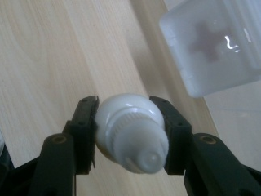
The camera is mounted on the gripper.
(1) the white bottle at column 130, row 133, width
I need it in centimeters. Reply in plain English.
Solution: It measures about 3.1cm.
